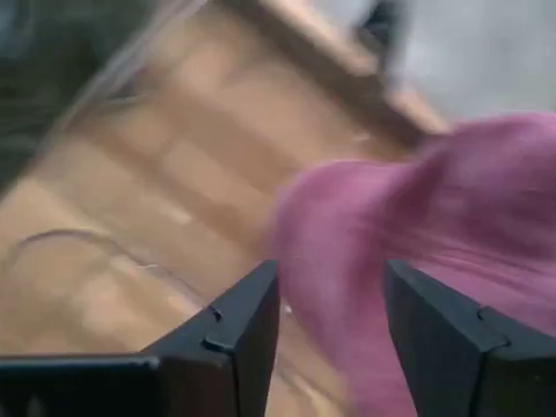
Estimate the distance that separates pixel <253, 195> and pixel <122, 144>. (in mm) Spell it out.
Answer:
ninety-nine millimetres
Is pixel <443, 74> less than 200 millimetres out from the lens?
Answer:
no
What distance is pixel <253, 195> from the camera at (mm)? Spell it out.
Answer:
two hundred eighty-three millimetres
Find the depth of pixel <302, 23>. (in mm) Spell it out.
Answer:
two hundred seventy-six millimetres
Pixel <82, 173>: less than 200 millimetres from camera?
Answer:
no
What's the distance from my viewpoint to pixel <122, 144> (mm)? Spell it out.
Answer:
two hundred seventy-four millimetres
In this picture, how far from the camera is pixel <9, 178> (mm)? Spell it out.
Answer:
two hundred sixty-three millimetres
